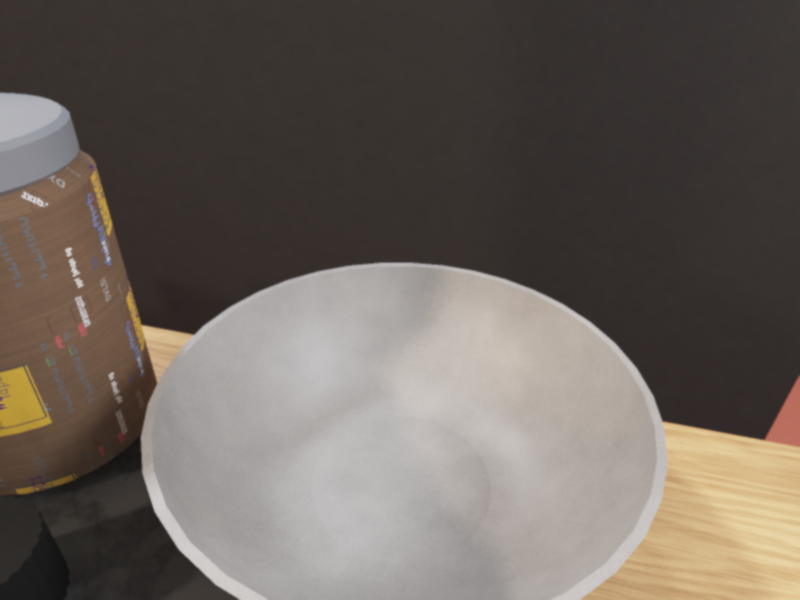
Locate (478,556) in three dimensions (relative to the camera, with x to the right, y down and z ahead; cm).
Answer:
(2.7, 8.9, 19.7)

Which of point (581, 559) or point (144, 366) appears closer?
point (581, 559)

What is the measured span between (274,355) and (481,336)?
9.4 centimetres

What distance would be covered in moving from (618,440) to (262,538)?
4.99 inches

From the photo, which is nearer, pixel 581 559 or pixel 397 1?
pixel 581 559

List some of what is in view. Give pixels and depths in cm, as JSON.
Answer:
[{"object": "bowl", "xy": [403, 442], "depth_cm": 24.1}]

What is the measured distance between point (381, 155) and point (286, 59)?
0.130 m

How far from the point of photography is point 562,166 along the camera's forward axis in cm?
54.5

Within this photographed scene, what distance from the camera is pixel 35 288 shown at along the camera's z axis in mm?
180

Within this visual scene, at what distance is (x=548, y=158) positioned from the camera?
0.544m

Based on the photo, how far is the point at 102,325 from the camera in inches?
8.14

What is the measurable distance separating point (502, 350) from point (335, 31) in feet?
1.320

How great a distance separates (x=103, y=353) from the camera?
0.689 ft

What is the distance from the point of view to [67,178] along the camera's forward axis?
0.610ft

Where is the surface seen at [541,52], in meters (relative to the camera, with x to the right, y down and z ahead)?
(0.124, -0.217, 0.497)

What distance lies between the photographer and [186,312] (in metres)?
0.777

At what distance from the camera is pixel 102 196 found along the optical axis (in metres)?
0.207

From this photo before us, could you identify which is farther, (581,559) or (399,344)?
(399,344)
